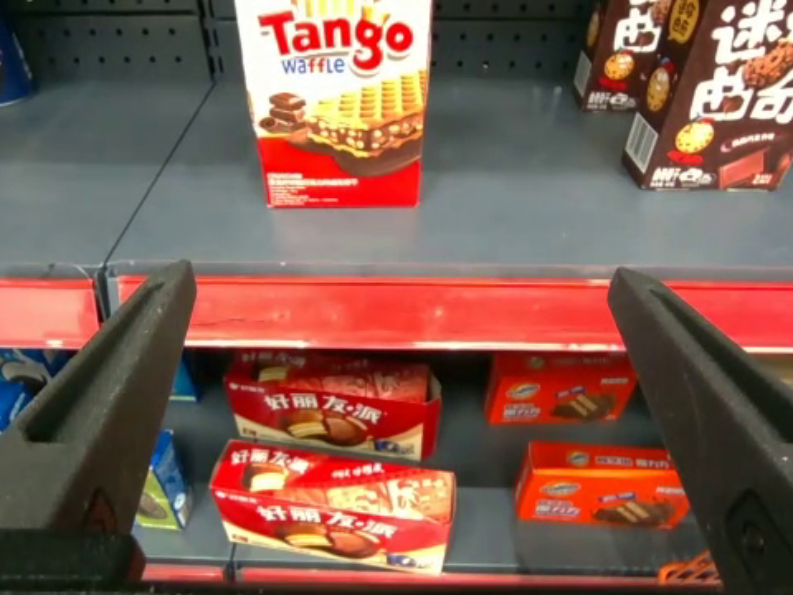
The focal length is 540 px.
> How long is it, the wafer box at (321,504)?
21.2cm
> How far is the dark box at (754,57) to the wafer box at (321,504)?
43.0cm
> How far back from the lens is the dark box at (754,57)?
27.2cm
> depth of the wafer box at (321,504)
46.6cm
